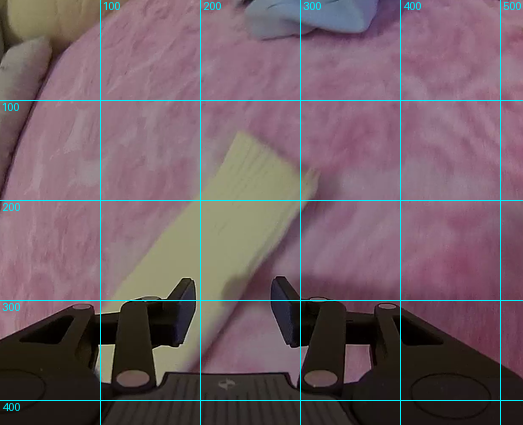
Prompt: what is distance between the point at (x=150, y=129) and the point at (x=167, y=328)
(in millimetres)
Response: 248 mm

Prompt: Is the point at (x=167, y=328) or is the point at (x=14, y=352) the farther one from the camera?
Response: the point at (x=167, y=328)

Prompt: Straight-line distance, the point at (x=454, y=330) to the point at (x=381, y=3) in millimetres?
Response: 221 mm

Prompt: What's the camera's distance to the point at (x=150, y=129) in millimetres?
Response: 293 mm

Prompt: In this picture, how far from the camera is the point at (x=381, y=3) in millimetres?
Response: 189 mm

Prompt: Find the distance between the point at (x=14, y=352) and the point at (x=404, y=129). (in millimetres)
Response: 192 mm

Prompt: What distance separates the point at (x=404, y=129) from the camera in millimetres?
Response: 160 mm

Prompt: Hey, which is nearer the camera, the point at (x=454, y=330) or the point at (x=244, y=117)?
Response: the point at (x=454, y=330)

